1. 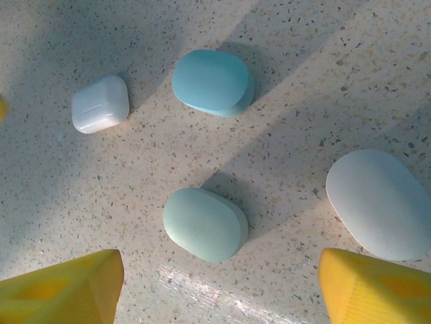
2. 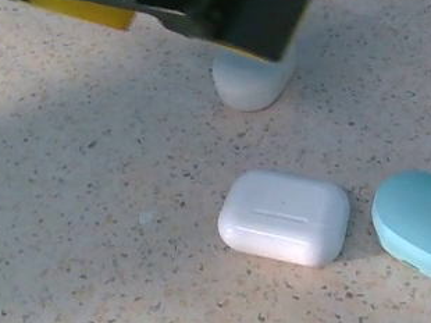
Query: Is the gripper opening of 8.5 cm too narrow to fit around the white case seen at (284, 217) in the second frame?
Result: No.
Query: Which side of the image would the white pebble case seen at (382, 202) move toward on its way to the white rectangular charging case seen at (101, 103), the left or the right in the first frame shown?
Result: Left.
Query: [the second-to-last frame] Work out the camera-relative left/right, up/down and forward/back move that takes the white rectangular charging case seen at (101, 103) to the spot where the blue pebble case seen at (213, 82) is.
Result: Right by 9.5 cm, up by 0.3 cm, back by 4.7 cm.
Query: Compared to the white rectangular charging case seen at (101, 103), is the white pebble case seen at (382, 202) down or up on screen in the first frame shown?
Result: Down.
